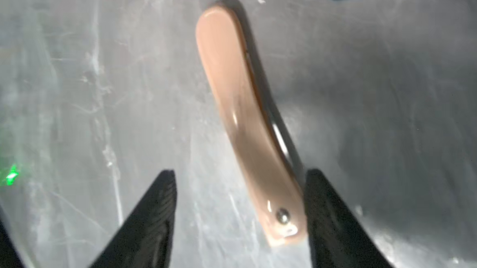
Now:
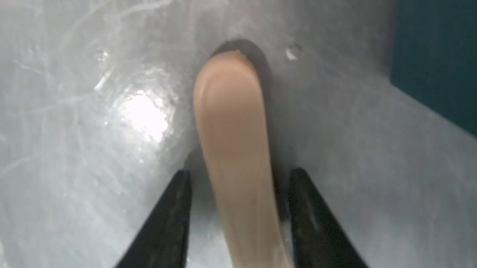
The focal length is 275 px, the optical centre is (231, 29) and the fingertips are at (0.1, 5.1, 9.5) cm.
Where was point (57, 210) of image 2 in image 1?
[139, 129]
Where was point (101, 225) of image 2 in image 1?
[162, 135]
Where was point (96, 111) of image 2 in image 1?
[153, 62]
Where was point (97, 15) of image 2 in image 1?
[148, 4]
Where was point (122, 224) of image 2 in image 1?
[173, 133]
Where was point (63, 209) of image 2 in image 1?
[142, 127]
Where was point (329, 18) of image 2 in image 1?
out of view
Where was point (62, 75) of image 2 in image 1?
[135, 43]
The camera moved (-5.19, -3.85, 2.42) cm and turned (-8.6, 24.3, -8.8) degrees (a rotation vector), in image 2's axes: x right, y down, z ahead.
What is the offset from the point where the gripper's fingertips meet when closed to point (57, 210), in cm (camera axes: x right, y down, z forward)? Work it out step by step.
In image 1: (139, 129)
Lens distortion: small
Without the rotation = (139, 129) rotated by (8.6, -24.3, 8.8) degrees = (-31, 77)
Shift in y = 77 - 210 = -133 px
Pixels from centre = 77 - 29 = 48 px
Depth = (focal length × move down - pixels from centre × move ahead) / shift = (275 × (-3.85) - 48 × 2.42) / (-133) = (-1058.75 - 116.16) / (-133) = -1174.91 / (-133) = 8.8 cm
Right of the camera ≈ -5.6 cm
Down from the camera ≈ 5.5 cm
Offset = (right, down, depth) - fingertips = (-5.6, 5.5, 8.8) - (0.1, 5.1, 9.5) = (-5.7, 0.4, -0.7) cm
Between the fingers? no
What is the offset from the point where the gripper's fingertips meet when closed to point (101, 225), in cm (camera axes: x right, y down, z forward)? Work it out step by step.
In image 1: (162, 135)
Lens distortion: small
Without the rotation = (162, 135) rotated by (8.6, -24.3, 8.8) degrees = (4, 85)
Shift in y = 85 - 225 = -140 px
Pixels from centre = 85 - 29 = 56 px
Depth = (focal length × move down - pixels from centre × move ahead) / shift = (275 × (-3.85) - 56 × 2.42) / (-140) = (-1058.75 - 135.52) / (-140) = -1194.27 / (-140) = 8.5 cm
Right of the camera ≈ -4.1 cm
Down from the camera ≈ 5.7 cm
Offset = (right, down, depth) - fingertips = (-4.1, 5.7, 8.5) - (0.1, 5.1, 9.5) = (-4.2, 0.6, -1.0) cm
Between the fingers? maybe
